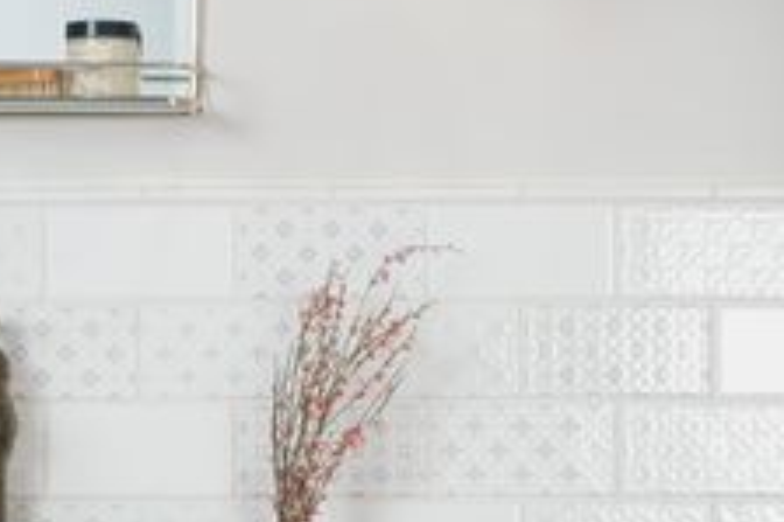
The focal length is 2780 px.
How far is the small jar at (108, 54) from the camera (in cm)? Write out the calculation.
Edges: (103, 18), (103, 99)
Physical size ≈ 8.6 cm
Size in the image = 99 - 18 = 81 px
Distance from the camera = focal length · physical size / size in the image = 2780 · 8.6 / 81 = 295.2 cm
